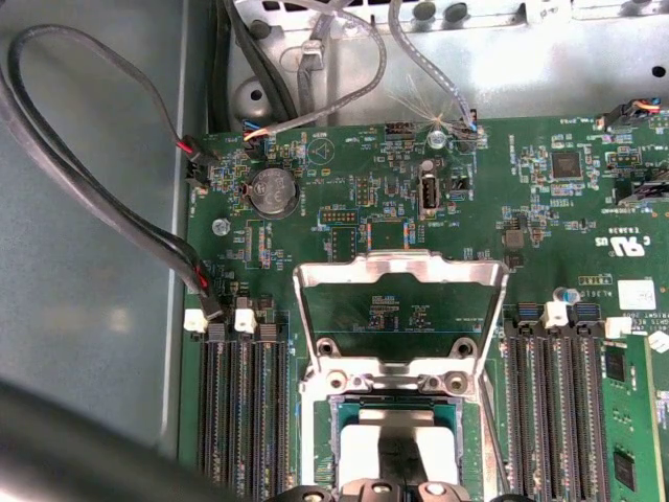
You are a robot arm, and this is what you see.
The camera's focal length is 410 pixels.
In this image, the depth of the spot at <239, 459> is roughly 7 inches.
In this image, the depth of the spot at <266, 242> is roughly 7 inches.
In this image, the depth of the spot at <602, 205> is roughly 7 inches.
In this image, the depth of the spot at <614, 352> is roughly 6 inches.
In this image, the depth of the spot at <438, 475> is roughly 6 inches.
